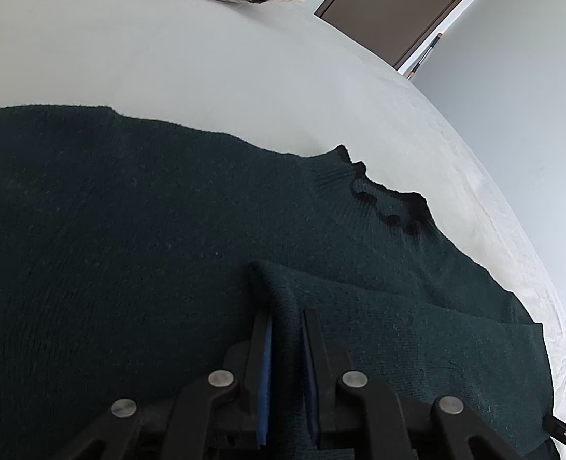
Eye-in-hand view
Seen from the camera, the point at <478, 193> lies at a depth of 21.6 in.
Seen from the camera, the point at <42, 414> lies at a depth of 2.3 in.
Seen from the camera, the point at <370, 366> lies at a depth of 5.2 in.
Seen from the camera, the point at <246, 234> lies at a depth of 5.6 in.
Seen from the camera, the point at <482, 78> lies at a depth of 64.5 in.
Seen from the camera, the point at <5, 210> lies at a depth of 3.0 in.
